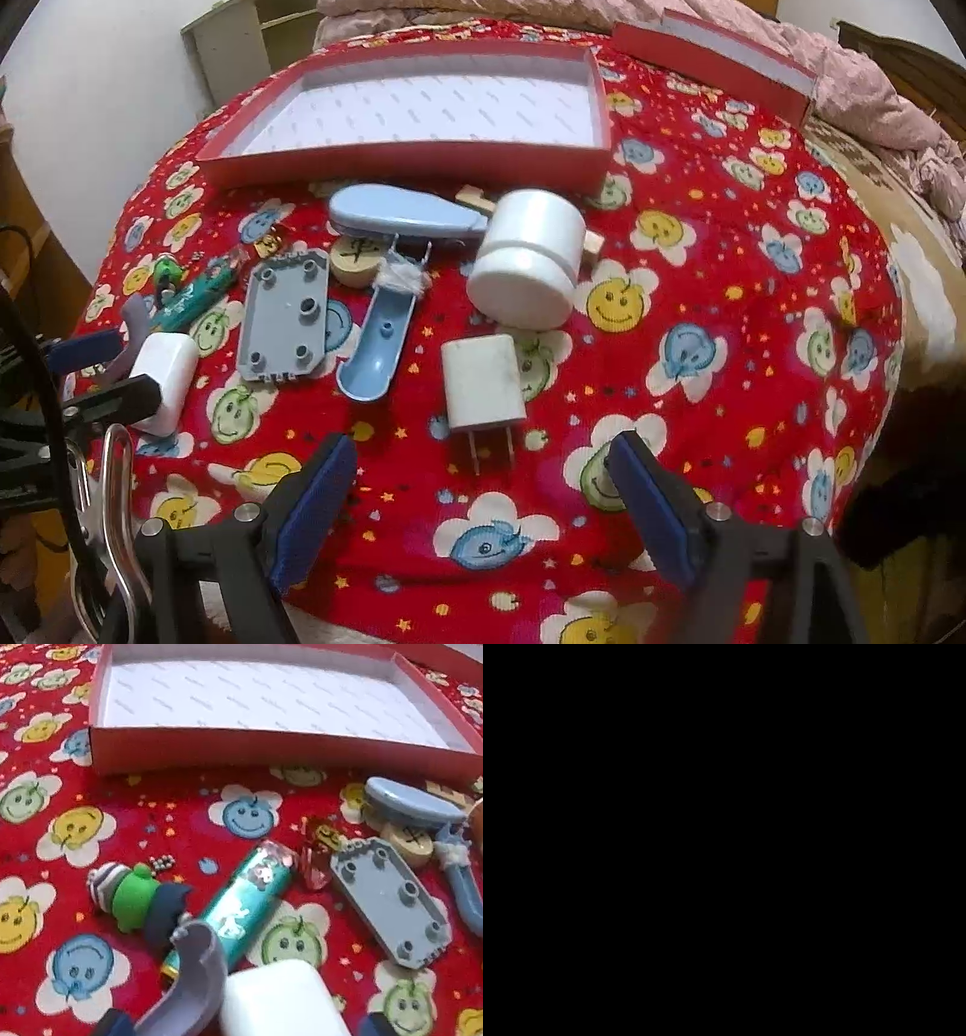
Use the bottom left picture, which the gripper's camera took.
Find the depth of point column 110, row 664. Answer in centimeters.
28.1 centimeters.
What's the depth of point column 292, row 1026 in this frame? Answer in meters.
0.114 meters.
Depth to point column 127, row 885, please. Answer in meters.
0.142 meters.
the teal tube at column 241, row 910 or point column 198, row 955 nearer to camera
Point column 198, row 955.
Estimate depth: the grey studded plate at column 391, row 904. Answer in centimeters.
17.0 centimeters.
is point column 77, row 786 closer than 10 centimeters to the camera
No.
